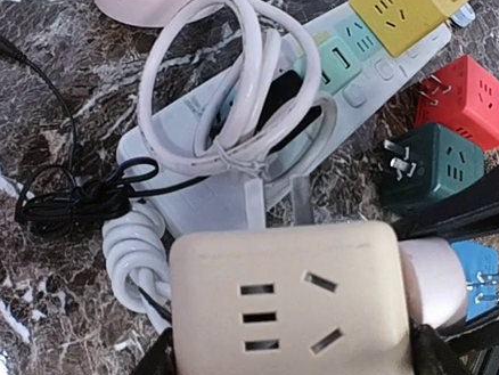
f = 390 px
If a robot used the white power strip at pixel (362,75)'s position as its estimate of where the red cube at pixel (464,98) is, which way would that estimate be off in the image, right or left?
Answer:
left
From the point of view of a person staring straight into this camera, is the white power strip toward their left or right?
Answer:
left
